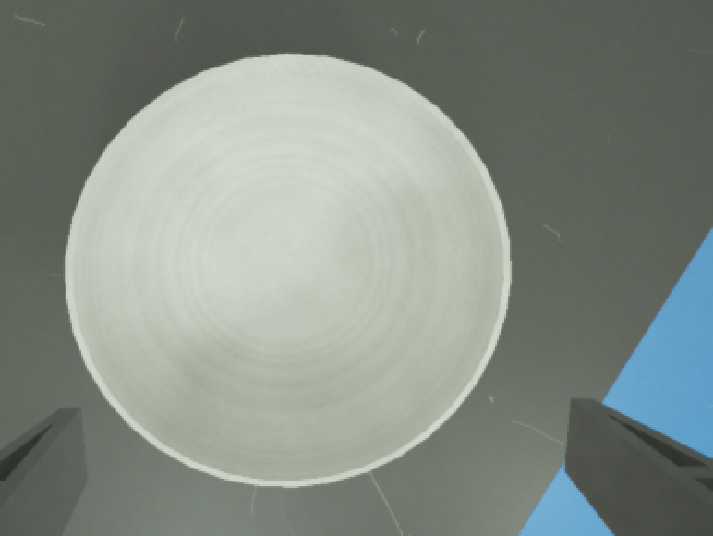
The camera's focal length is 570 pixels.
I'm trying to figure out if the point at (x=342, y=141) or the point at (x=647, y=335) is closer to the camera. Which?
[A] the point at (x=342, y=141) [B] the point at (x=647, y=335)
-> A
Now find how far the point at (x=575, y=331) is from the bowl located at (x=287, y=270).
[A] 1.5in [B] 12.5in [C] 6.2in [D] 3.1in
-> C
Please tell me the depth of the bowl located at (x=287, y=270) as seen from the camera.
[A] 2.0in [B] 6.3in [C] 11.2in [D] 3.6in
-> C
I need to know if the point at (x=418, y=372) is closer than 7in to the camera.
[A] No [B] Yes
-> A
